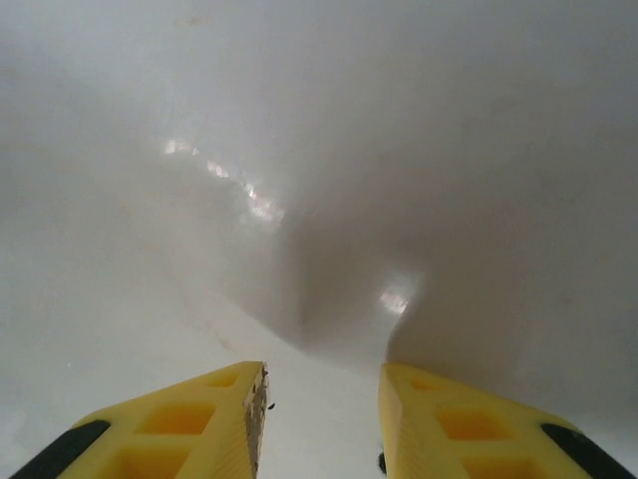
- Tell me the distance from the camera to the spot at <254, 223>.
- About 88mm
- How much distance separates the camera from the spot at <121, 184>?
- About 95mm
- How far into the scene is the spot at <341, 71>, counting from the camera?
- About 68mm
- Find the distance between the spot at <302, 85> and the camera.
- About 71mm
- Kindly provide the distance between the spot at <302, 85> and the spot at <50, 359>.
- About 142mm
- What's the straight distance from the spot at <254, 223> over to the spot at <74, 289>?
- About 72mm
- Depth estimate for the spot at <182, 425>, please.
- About 71mm
